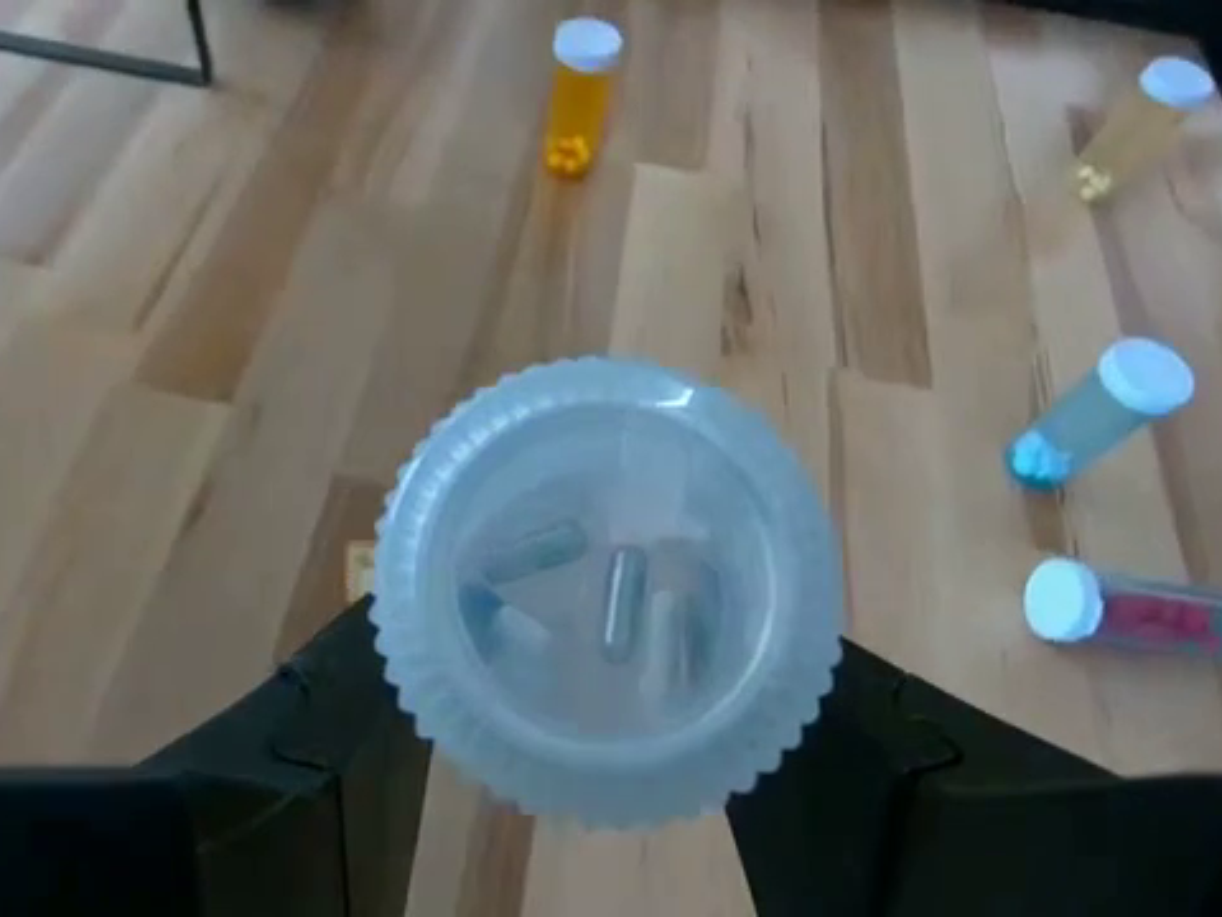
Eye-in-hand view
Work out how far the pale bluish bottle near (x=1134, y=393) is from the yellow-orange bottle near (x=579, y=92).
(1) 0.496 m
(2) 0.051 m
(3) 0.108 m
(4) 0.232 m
4

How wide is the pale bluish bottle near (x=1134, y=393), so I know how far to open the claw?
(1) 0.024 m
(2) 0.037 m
1

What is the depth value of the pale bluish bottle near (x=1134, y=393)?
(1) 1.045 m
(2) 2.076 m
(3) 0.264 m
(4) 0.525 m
3

